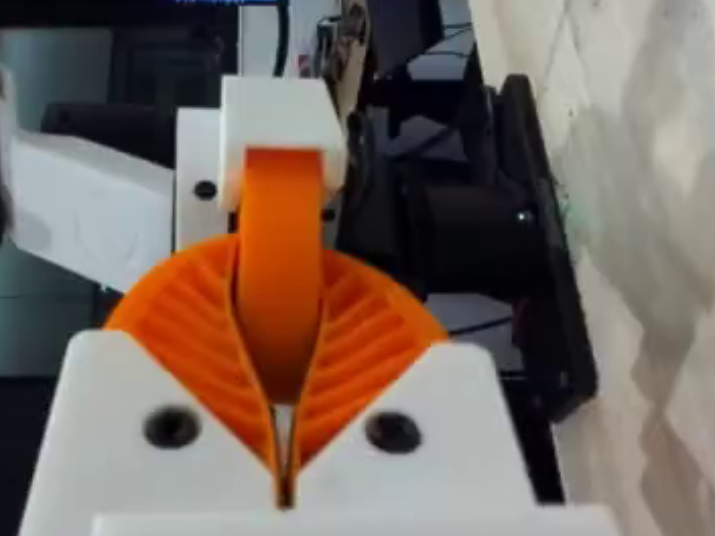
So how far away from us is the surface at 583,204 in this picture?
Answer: The surface at 583,204 is at a depth of 15.5 in.
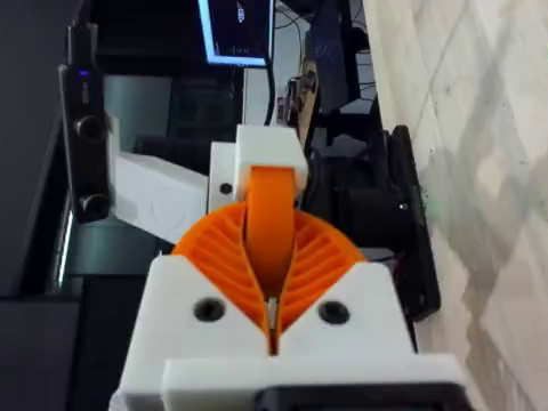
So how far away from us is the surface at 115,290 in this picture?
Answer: The surface at 115,290 is at a depth of 70.5 in.
